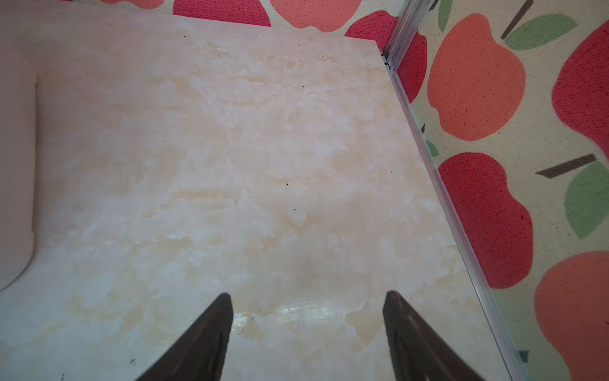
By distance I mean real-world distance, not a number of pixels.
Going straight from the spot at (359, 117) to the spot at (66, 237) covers thirty-seven centimetres.
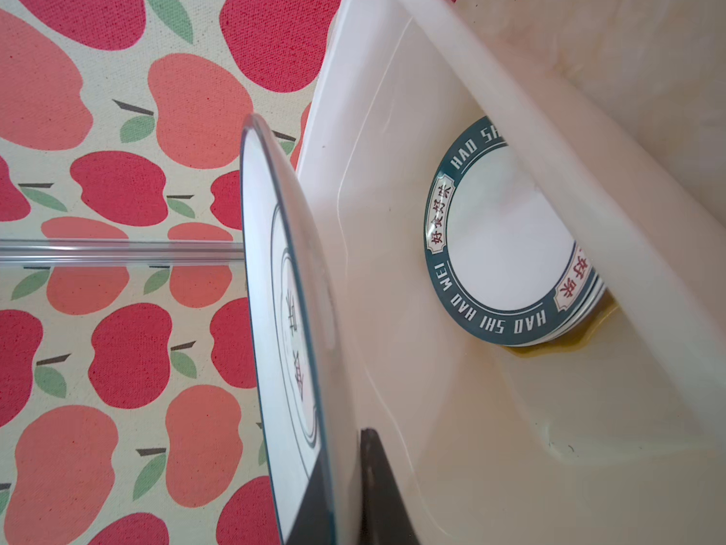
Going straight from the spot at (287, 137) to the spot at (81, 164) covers thirty-two centimetres.
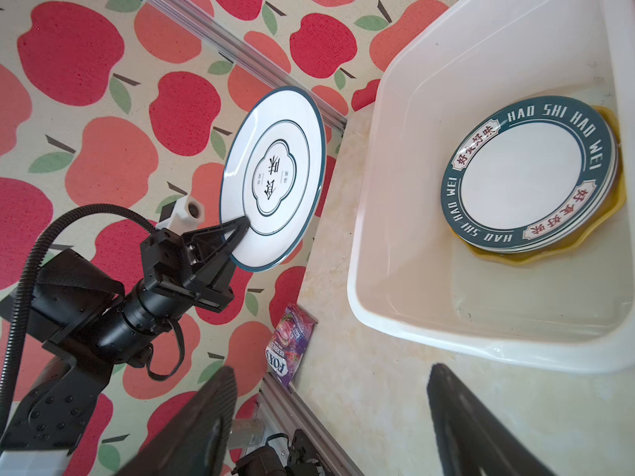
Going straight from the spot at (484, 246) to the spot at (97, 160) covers seventy centimetres.
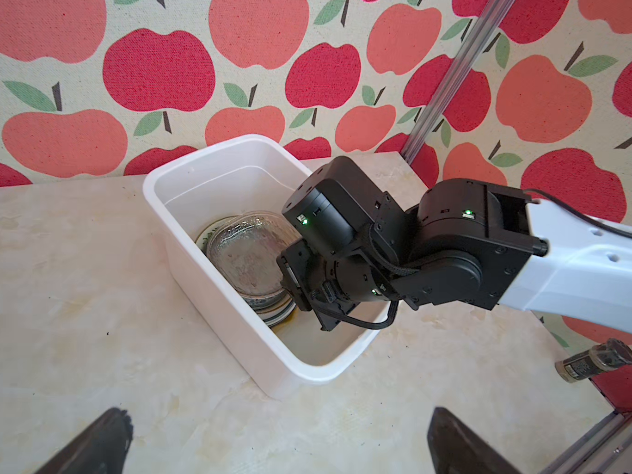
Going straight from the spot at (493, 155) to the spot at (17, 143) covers one hundred centimetres.
